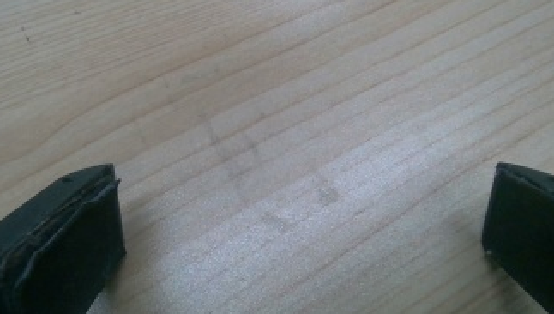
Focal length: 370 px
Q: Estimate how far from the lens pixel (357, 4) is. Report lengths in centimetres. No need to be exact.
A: About 13 cm.
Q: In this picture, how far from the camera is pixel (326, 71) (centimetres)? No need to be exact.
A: About 12 cm.
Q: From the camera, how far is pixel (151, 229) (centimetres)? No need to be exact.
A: About 10 cm.
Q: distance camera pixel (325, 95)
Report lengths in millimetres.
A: About 117 mm.
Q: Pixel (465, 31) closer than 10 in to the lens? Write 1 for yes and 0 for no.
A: 1
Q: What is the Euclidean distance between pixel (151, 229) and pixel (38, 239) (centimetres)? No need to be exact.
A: About 4 cm.
